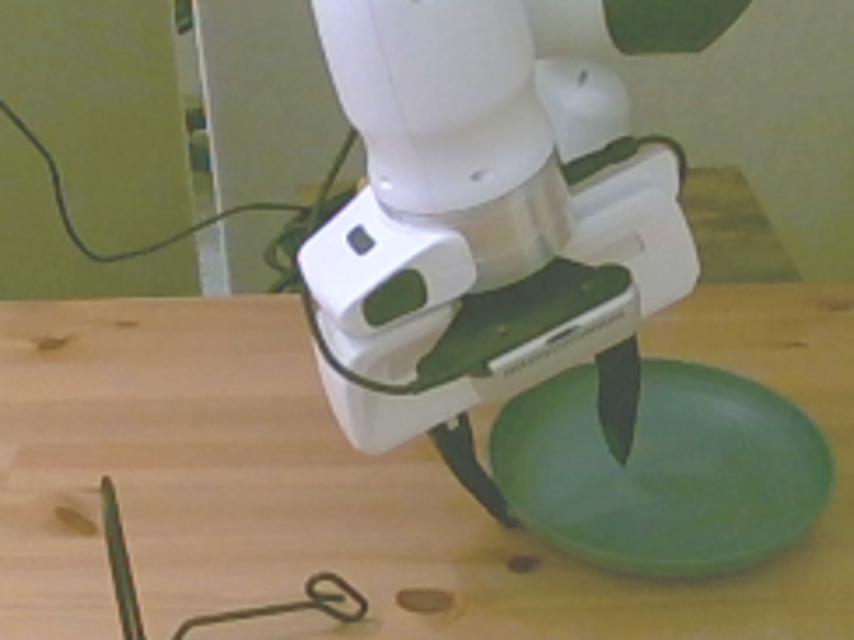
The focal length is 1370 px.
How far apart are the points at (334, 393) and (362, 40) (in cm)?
17.7
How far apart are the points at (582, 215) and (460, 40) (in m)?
0.14
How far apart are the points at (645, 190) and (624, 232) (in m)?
0.02
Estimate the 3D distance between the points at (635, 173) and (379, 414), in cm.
17.1
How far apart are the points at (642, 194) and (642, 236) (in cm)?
2.3
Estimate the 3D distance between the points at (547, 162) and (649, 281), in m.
0.11
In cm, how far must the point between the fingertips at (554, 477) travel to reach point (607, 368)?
7.8
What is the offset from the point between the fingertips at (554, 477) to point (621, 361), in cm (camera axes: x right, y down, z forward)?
2.9, -6.4, -4.5
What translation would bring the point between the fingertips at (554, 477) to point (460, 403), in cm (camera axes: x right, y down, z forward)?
-5.8, -4.2, -6.8
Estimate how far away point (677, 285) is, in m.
0.70
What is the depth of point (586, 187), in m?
0.66
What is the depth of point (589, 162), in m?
0.65
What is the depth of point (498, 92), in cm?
57.1
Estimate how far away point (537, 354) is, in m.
0.69
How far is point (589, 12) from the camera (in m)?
0.60
